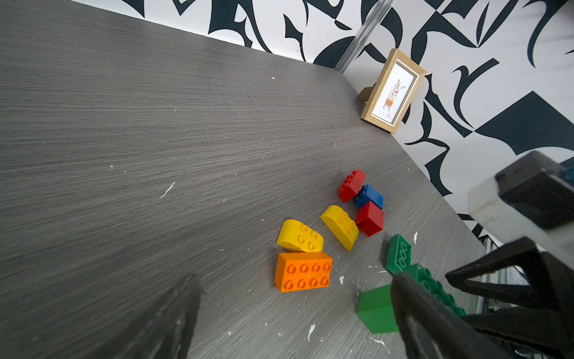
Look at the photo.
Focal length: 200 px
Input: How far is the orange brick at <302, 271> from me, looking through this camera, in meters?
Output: I'd estimate 0.215m.
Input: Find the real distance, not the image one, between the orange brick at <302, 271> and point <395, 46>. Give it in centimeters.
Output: Best guess: 77.3cm.
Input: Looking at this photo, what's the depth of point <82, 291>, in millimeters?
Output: That's 151mm.
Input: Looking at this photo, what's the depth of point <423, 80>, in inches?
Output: Close to 25.6in.
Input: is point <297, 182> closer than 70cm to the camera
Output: Yes
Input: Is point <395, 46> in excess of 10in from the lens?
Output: Yes
